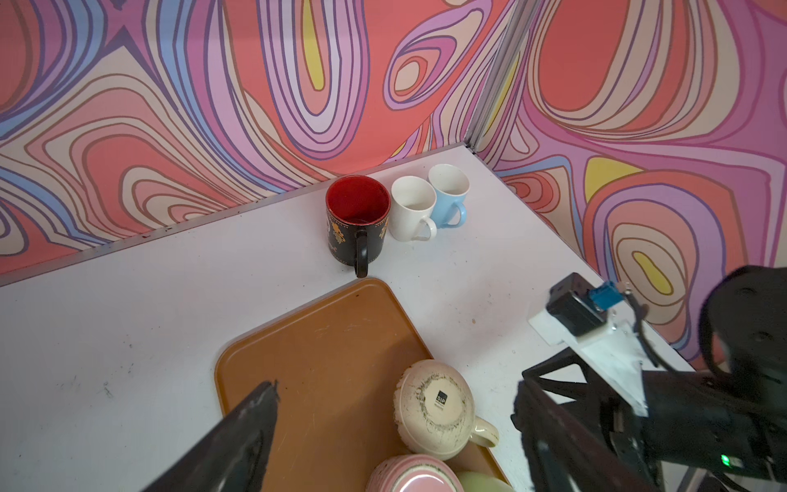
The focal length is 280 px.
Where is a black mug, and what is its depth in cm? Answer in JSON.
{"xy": [356, 197], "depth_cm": 49.2}
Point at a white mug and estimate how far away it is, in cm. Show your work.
Position in the image: (438, 422)
Edge pixels: (402, 439), (471, 394)
Size in the image = sqrt((471 - 402)^2 + (439 - 394)^2) = 82 px
Real size ≈ 9.2 cm
Depth = focal length * real size / size in the image = 280 * 9.2 / 82 = 31.4 cm
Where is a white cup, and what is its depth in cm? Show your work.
Position in the image: (413, 195)
Edge pixels: (411, 176), (412, 239)
Size in the image = sqrt((412 - 411)^2 + (239 - 176)^2) = 63 px
Real size ≈ 11.1 cm
Depth = focal length * real size / size in the image = 280 * 11.1 / 63 = 49.3 cm
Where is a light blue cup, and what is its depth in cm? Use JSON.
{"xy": [449, 181], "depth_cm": 54.6}
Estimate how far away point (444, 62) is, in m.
0.60
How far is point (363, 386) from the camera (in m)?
0.39
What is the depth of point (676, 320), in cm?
54.9
